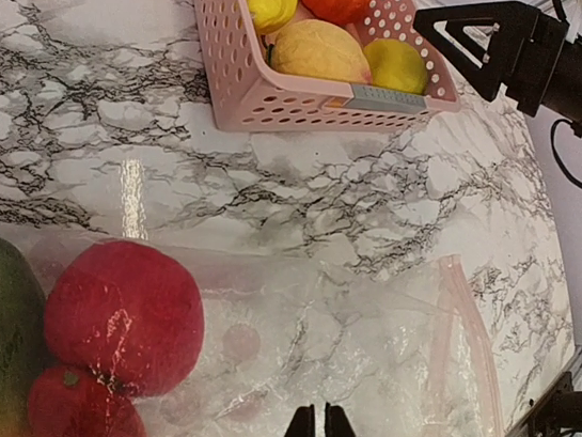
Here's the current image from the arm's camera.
distance camera the spot at (393, 6)
Options: 6.9 centimeters | 71.1 centimeters | 32.6 centimeters | 14.9 centimeters
32.6 centimeters
In this picture, how far from the camera is the spot at (361, 248)?
Options: 29.4 centimeters | 17.0 centimeters
29.4 centimeters
Please determine how far apart the spot at (383, 334) and the spot at (361, 248) are.
Options: 4.3 centimeters | 7.6 centimeters | 2.5 centimeters
7.6 centimeters
Camera distance of the spot at (565, 240)?
Options: 39.2 centimeters | 58.4 centimeters
58.4 centimeters
Can you tell me whether the spot at (18, 258) or the spot at (383, 334) is closer to the camera?
Options: the spot at (18, 258) | the spot at (383, 334)
the spot at (18, 258)
At what distance from the camera does the spot at (223, 134) appear?
Options: 15.3 centimeters | 25.7 centimeters
25.7 centimeters
